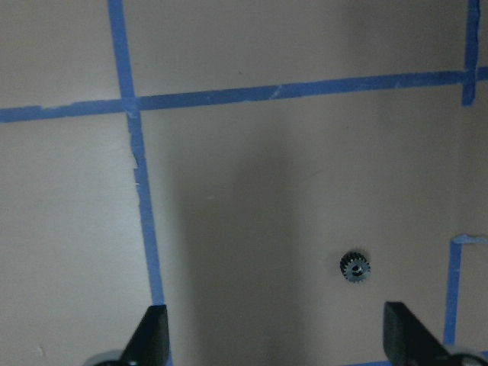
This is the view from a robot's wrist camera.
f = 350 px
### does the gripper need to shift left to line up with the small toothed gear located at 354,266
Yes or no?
No.

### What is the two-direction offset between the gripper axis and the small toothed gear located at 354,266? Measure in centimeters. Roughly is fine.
7cm to the right; 2cm down.

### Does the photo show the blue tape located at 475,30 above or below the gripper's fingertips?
Above.

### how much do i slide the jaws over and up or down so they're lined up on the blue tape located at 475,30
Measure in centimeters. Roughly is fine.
15cm to the right; 15cm up.

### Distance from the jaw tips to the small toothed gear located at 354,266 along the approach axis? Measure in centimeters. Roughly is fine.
12cm.

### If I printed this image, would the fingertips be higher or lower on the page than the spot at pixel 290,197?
Lower.

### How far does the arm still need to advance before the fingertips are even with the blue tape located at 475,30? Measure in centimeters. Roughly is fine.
10cm.

